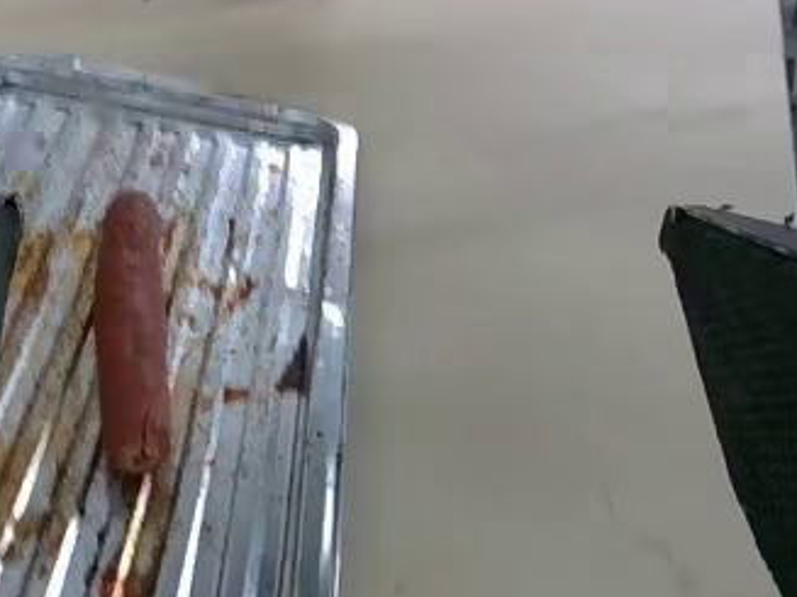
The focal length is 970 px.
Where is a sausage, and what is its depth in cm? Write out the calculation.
Pixel: (127, 281)
Edges: (95, 336), (163, 333)
Size in pixels = sqrt((163 - 95)**2 + (336 - 333)**2) = 68 px
Physical size ~ 1.7 cm
Distance from the camera = focal length * physical size / size in pixels = 970 * 1.7 / 68 = 24.2 cm
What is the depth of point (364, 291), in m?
0.280
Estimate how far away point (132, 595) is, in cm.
19.3
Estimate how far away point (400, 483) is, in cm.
22.6
